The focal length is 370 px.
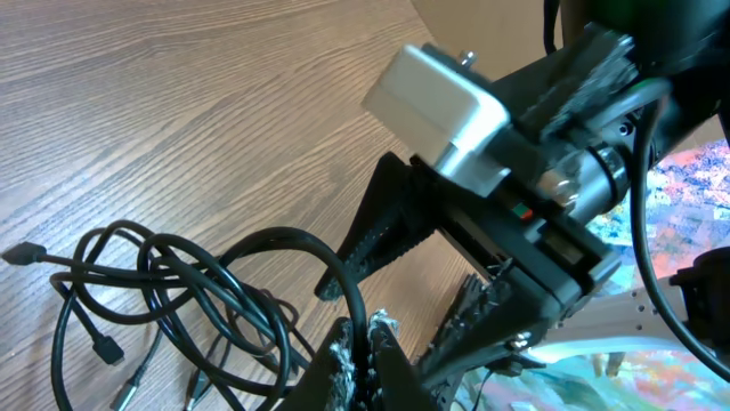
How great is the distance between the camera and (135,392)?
349 mm

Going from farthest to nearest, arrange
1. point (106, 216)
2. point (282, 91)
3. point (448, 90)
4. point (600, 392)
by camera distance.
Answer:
point (600, 392), point (282, 91), point (106, 216), point (448, 90)

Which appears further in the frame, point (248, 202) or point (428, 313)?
point (428, 313)

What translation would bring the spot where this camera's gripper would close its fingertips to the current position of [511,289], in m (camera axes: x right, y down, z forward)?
(0.053, -0.004, 0.038)

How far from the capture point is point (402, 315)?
0.590m

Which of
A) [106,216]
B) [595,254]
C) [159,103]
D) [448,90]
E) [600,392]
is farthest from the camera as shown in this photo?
[600,392]

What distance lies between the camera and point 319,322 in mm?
494

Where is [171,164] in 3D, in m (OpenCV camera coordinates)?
(-0.227, -0.048, 0.432)

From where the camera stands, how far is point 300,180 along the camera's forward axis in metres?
0.540

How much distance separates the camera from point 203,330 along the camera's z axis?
1.318 feet

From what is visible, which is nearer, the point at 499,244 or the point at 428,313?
the point at 499,244

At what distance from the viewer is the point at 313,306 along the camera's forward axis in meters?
0.494

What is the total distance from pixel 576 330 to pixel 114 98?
57.8 cm

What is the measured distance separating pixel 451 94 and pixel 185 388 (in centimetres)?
40.8

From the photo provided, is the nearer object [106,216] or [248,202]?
[106,216]

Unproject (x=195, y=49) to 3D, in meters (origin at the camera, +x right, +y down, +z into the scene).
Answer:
(-0.229, -0.210, 0.494)

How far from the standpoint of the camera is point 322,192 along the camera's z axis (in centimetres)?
55.9

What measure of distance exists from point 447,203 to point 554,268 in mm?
50

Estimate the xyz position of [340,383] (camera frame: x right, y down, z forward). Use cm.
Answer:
(-0.4, 3.1, 6.4)

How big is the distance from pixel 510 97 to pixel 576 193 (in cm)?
7.2

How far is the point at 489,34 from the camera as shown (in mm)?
851

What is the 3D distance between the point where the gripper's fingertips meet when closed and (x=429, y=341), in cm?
55.7

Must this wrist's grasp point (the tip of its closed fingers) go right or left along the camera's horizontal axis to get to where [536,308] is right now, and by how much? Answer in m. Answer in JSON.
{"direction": "right", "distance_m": 0.060}

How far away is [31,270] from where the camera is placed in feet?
1.076

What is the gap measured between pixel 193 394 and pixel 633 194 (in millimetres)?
416

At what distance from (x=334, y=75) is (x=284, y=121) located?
0.516 feet

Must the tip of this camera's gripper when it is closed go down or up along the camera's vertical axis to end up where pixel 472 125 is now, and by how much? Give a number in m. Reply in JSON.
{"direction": "up", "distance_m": 0.055}
